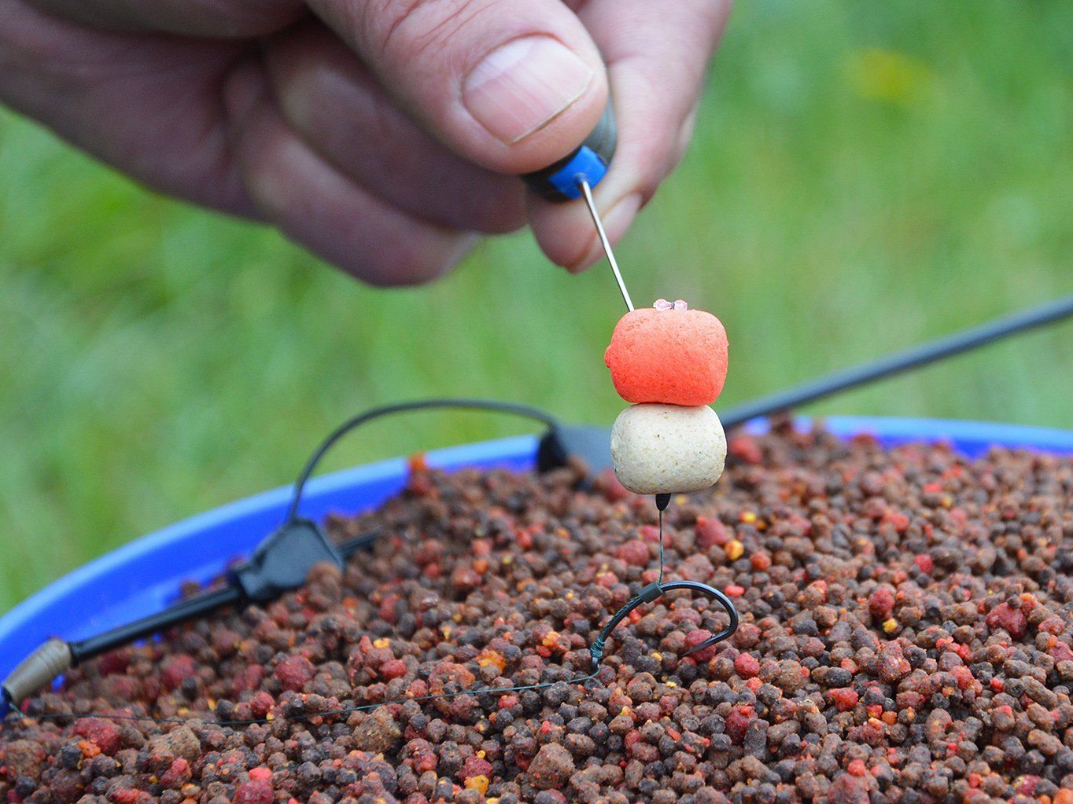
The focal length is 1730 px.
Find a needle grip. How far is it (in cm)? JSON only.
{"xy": [578, 164], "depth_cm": 26.3}
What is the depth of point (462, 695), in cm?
23.2
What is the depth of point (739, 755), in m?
0.23
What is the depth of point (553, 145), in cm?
25.8
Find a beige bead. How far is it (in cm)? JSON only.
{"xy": [667, 448], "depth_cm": 22.2}
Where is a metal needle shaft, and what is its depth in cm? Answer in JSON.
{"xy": [606, 245], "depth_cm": 25.0}
